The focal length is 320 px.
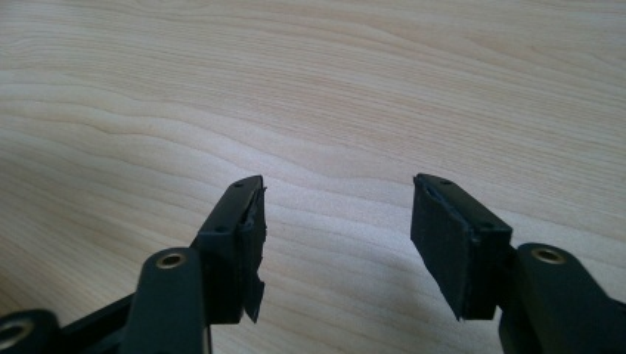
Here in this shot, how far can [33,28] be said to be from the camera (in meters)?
0.260

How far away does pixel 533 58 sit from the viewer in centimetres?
17.3

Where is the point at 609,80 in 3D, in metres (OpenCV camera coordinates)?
(0.149, -0.049, 0.159)

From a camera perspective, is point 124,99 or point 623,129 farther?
point 124,99

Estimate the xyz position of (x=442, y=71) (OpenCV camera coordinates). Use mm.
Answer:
(72, -59, 176)

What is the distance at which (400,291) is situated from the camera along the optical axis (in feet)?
0.393

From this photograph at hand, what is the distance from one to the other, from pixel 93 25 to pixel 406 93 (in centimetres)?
24.8

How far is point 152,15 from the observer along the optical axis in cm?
24.7

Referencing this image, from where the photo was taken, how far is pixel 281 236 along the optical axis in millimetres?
137

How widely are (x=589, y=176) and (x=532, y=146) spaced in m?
0.024

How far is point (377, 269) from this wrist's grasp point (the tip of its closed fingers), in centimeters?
3.5

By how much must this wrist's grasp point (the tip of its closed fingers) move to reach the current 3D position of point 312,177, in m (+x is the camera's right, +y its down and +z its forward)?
(-0.009, -0.008, 0.038)

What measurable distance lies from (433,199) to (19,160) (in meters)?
0.220

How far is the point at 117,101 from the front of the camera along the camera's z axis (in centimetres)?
19.7

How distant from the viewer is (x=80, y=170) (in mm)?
170

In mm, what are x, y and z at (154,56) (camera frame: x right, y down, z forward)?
(-108, -83, 218)

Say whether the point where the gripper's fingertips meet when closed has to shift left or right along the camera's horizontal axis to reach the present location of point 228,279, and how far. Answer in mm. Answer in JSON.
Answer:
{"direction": "left", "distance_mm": 27}

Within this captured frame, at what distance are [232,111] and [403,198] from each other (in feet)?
0.344

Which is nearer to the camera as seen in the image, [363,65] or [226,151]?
[226,151]

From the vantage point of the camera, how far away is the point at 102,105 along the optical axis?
19.7cm

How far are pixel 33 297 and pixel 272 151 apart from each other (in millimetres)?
121

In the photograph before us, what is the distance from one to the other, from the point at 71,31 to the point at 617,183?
0.357m

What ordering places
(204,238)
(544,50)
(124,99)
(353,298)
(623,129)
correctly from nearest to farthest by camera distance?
(204,238) < (353,298) < (623,129) < (544,50) < (124,99)

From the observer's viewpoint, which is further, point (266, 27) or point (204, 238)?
point (266, 27)

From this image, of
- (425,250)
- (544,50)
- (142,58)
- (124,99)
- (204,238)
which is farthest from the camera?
(142,58)

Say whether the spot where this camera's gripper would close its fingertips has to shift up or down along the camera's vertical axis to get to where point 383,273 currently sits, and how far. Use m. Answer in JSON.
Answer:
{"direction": "down", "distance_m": 0.029}

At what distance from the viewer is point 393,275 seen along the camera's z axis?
0.123 metres
